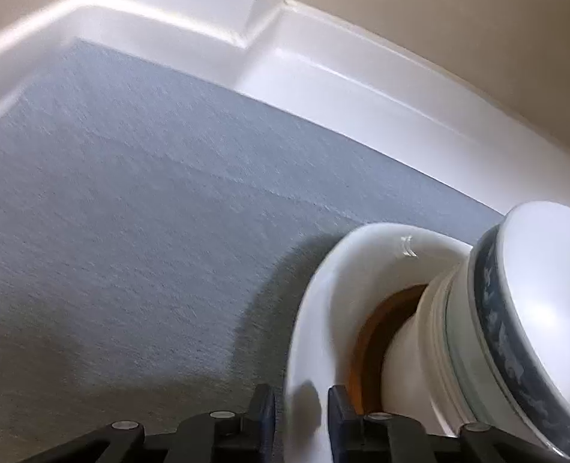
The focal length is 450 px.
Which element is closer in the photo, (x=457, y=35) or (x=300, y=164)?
(x=300, y=164)

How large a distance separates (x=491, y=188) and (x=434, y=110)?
10.1 cm

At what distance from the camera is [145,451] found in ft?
0.27

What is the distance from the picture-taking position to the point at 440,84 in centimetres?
40.1

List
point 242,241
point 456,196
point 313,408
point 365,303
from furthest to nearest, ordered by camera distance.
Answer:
1. point 456,196
2. point 242,241
3. point 365,303
4. point 313,408

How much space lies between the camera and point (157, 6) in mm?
290

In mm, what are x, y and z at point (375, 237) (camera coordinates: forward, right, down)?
(202, 41, 2)

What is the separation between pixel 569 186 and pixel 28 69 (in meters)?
0.51

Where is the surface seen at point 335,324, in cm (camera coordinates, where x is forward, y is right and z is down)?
(17.2, 2.0, 3.6)

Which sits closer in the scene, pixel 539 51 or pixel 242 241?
pixel 242 241

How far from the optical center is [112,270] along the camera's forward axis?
18.8cm

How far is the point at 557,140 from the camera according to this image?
0.41 meters

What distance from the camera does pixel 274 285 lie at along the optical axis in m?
0.21

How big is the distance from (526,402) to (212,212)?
0.557 ft

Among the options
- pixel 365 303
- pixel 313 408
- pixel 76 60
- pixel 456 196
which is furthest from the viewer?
pixel 456 196

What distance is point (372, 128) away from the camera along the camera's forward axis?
358 millimetres

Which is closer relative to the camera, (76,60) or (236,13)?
(76,60)

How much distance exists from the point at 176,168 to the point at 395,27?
271 mm

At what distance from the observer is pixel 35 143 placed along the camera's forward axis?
217 mm

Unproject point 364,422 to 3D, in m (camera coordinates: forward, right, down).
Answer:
(0.102, 0.019, 0.047)

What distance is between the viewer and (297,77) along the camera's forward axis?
378 millimetres

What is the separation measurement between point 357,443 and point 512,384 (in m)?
0.06

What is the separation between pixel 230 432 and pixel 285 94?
0.30 m
